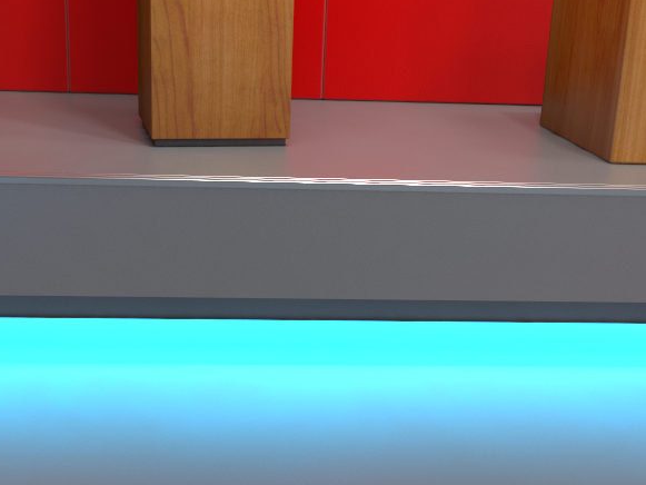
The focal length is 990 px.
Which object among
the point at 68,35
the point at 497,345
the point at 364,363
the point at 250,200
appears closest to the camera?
the point at 250,200

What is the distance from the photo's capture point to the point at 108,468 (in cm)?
102

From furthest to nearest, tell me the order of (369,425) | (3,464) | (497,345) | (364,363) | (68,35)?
(68,35) > (497,345) > (364,363) > (369,425) > (3,464)

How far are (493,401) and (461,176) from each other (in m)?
0.30

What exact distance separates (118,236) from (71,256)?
6cm

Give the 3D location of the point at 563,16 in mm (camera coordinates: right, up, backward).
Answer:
(399, 375, -1655)

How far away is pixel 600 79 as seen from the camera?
148 cm

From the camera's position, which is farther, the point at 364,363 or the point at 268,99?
the point at 268,99

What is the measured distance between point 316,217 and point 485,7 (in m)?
0.91

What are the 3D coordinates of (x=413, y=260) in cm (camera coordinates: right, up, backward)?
(12, -2, -126)

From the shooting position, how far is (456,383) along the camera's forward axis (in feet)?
4.18

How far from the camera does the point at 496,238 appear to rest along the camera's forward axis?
1265 millimetres

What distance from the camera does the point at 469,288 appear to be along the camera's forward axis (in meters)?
1.28

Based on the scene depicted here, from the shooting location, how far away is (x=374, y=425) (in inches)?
45.1

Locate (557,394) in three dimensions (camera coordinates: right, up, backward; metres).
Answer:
(0.30, -0.19, -1.25)

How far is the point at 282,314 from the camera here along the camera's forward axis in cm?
148

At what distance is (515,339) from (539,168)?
9.9 inches

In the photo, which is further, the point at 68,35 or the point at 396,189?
the point at 68,35

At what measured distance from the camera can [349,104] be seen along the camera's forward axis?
1.95 meters

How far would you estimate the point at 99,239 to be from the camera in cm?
122

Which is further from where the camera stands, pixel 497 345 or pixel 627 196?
pixel 497 345

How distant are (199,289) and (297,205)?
0.54 ft

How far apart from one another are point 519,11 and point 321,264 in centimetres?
95
